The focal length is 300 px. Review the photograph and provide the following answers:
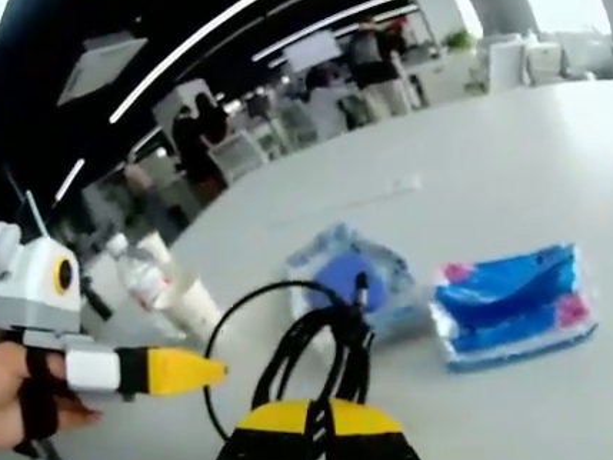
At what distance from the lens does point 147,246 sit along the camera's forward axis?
0.75m

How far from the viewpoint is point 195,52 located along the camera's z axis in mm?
4005

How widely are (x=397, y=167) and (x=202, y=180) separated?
3080mm

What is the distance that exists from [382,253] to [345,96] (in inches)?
116.02

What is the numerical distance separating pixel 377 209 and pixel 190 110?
11.259 ft

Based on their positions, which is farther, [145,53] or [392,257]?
[145,53]

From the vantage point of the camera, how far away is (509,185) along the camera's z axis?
0.35 metres

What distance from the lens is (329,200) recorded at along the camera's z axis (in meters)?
0.58

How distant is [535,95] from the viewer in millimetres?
635

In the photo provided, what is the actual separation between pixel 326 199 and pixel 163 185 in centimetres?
392.0

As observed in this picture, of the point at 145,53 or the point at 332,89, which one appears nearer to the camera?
the point at 332,89

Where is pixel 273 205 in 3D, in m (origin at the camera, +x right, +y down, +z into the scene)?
(-0.078, -0.060, 0.721)

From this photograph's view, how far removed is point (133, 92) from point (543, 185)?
5.01m

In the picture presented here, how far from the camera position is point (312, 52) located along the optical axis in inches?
116.96

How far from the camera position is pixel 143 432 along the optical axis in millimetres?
268

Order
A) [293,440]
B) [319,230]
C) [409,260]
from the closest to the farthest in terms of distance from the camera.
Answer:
[293,440]
[409,260]
[319,230]

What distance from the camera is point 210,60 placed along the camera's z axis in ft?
13.62

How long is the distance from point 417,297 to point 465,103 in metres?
0.81

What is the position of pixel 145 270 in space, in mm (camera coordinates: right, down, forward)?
(-221, 50, 369)

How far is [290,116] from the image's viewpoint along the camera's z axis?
323.9 centimetres

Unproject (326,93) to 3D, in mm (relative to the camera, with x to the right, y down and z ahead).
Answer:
(192, -1398, 2861)

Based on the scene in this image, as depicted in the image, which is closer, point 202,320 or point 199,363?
point 199,363

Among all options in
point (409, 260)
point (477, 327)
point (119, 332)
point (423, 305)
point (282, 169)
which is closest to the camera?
point (477, 327)
